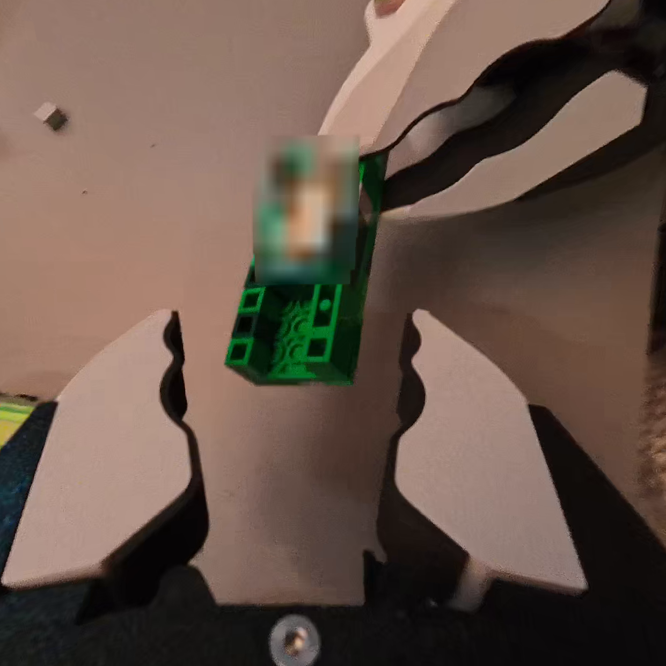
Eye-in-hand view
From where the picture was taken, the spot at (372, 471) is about 201 millimeters away.
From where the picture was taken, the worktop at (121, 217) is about 221 millimeters away.
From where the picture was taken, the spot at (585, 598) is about 61 millimeters away.
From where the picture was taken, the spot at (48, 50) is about 240 millimeters away.
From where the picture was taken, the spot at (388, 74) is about 116 millimeters away.
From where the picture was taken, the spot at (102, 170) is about 226 millimeters away.
